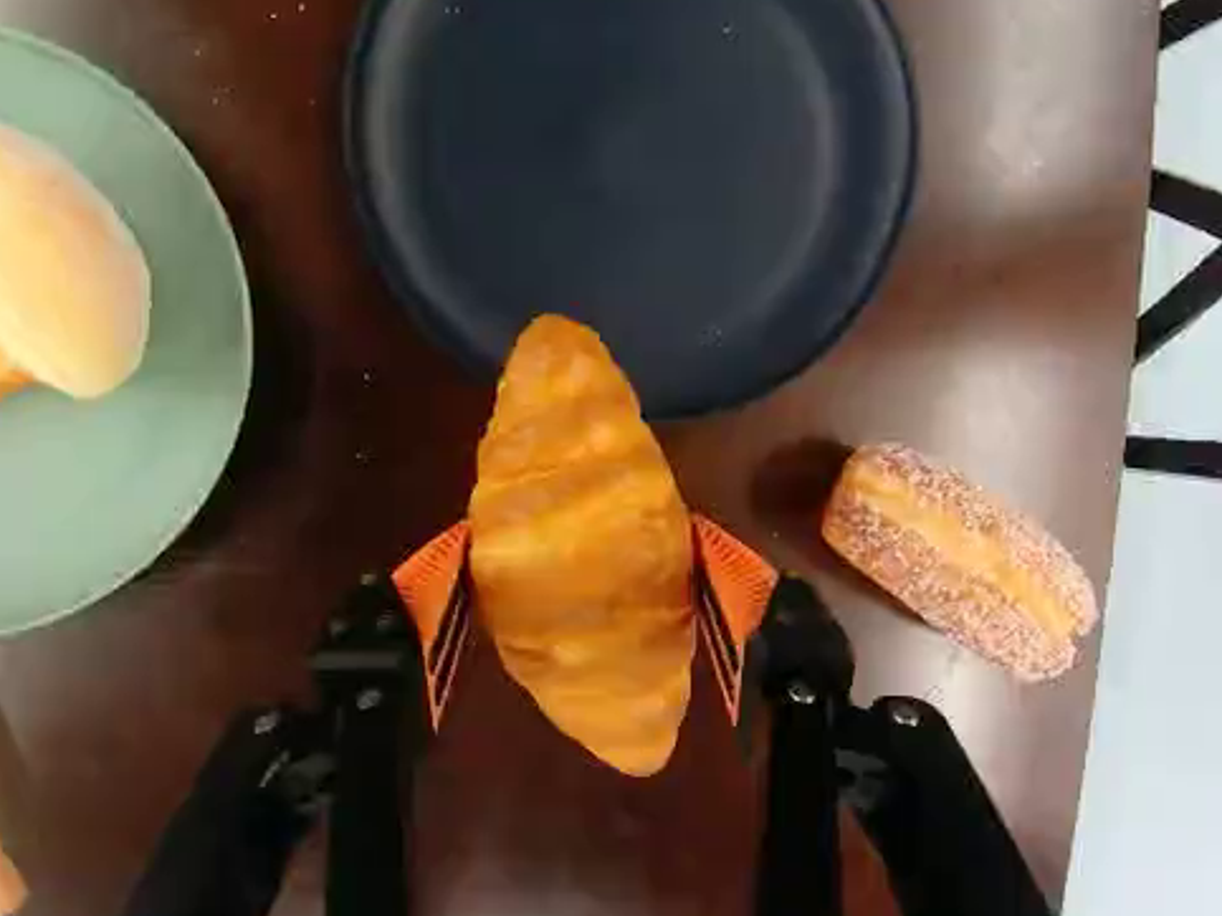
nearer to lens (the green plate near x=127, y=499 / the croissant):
The croissant.
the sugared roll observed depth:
0.251 m.
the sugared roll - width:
0.059 m.
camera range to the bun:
0.210 m.
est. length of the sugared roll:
0.128 m.
